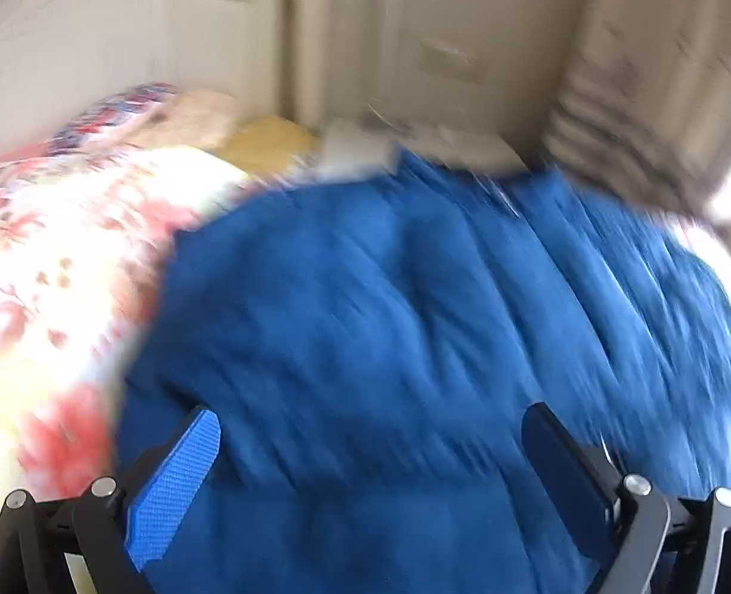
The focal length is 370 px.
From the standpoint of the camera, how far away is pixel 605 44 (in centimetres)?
54.6

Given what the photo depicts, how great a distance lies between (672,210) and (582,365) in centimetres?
65.2

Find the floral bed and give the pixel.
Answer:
(15, 302)

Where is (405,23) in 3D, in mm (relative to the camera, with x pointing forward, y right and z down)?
(765, 100, -716)

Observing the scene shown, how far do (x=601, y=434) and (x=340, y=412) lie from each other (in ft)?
0.417

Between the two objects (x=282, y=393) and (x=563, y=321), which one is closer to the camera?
(x=282, y=393)

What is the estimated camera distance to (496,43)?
31.24 inches

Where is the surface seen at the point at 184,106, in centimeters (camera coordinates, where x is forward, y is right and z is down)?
(72.8, -43.8, -46.4)

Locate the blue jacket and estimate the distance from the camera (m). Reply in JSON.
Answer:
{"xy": [402, 331], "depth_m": 0.157}

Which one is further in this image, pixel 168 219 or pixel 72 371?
pixel 168 219

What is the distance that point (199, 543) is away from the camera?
11.7 centimetres

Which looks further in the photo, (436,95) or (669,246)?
(436,95)

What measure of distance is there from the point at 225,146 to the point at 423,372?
0.803 metres

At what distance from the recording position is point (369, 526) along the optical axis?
0.129 metres

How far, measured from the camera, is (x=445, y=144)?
2.787ft

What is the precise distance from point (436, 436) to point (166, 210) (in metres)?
0.291

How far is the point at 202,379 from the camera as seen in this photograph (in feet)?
0.464

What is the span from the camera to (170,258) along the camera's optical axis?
215 millimetres

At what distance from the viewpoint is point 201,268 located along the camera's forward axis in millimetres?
204
